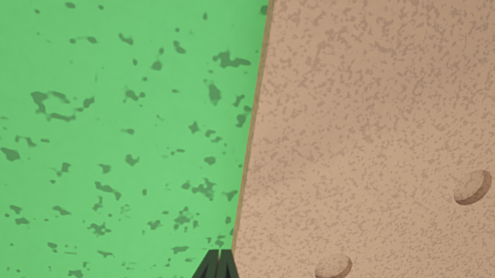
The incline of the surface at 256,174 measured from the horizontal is 0 degrees.
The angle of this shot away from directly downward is 23 degrees.
